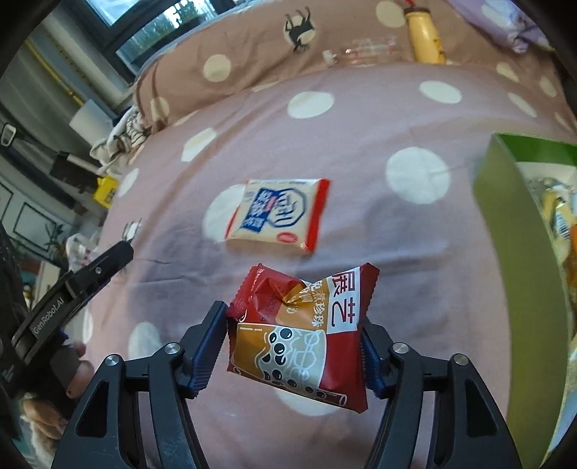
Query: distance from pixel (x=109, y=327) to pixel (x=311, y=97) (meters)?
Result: 0.461
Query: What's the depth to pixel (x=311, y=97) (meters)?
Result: 0.282
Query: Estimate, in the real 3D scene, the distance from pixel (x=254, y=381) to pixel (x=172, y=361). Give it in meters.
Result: 0.115
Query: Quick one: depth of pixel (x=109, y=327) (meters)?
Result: 0.236
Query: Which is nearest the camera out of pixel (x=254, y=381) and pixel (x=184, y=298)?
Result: pixel (x=254, y=381)
